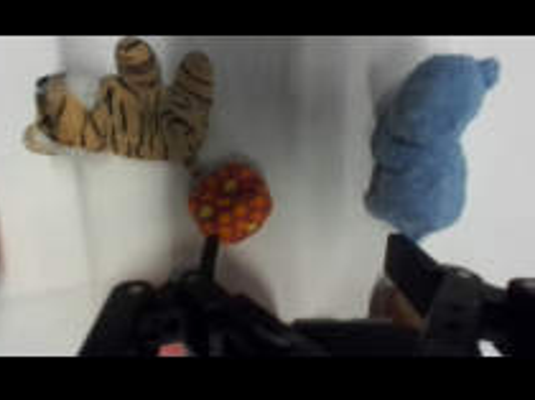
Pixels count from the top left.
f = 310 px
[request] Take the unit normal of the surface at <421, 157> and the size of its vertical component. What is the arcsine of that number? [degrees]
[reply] 59
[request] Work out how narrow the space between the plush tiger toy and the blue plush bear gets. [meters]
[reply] 0.14
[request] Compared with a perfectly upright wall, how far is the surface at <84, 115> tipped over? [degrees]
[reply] 43
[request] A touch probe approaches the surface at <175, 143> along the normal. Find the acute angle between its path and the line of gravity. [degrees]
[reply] 58
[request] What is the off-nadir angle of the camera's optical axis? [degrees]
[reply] 14
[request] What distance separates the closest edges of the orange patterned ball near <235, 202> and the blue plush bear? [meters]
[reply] 0.10
